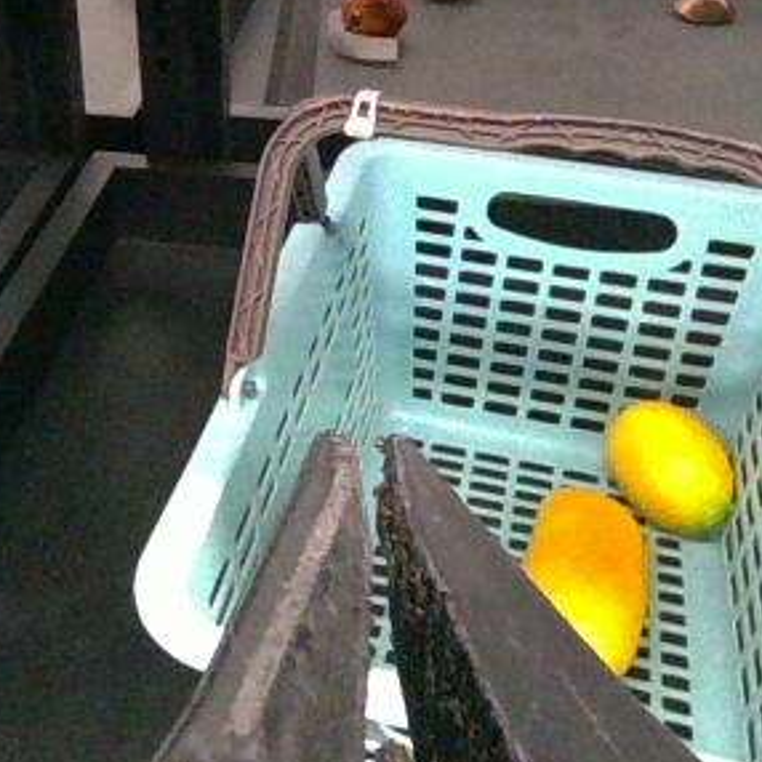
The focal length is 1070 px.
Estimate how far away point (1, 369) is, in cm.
68.2
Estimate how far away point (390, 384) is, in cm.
70.2
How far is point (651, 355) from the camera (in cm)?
64.0
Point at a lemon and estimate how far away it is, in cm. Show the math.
Position in the image: (667, 459)
Endpoints: (618, 414), (722, 518)
Size in the image = sqrt((722 - 618)^2 + (518 - 414)^2) = 147 px
Real size: about 7.9 cm
Distance = focal length * real size / size in the image = 1070 * 7.9 / 147 = 57.5 cm
